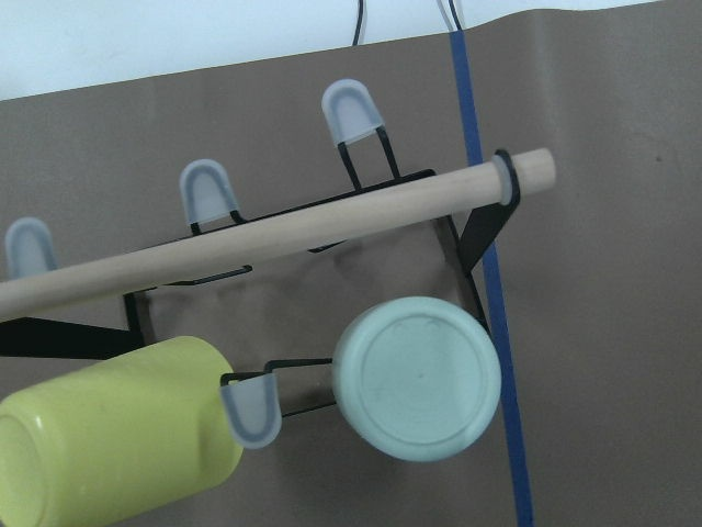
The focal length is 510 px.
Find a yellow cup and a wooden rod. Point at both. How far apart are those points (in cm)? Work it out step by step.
Yellow cup: at (122, 440), depth ≈ 19.2 cm
Wooden rod: at (275, 235), depth ≈ 17.0 cm
Offset across the image ≈ 9.8 cm
Depth offset = 19.2 - 17.0 = 2.2 cm
Straight-line distance = √(offset across the image² + depth offset²) = √(9.8² + 2.2²) = 10.0 cm
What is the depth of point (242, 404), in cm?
18.4
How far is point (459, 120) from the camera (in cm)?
35.9
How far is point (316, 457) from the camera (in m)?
0.332
